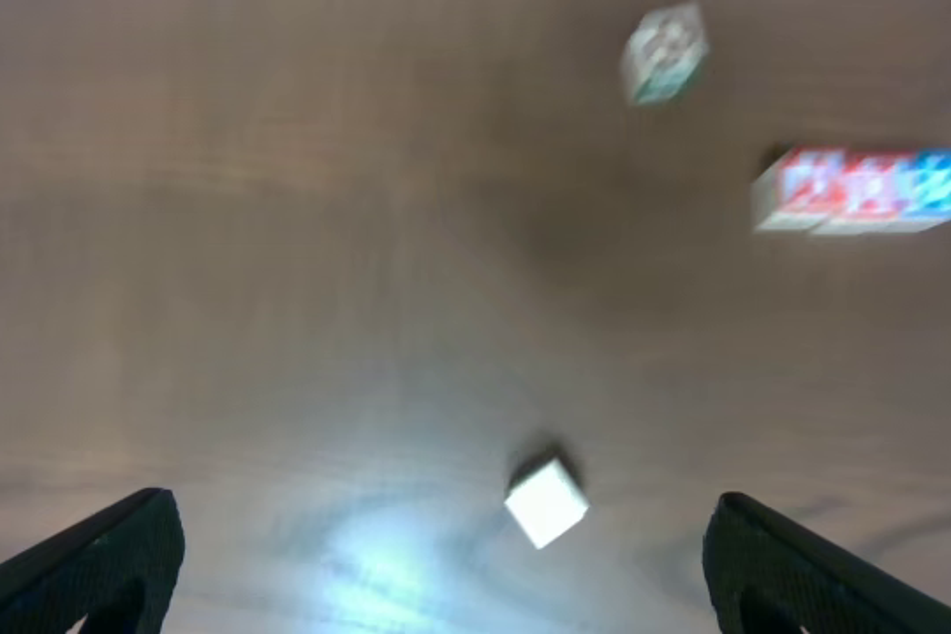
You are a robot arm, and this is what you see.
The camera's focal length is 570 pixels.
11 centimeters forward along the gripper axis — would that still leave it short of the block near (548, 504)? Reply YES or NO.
YES
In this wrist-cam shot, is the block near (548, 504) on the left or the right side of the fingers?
right
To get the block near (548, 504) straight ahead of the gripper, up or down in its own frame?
down
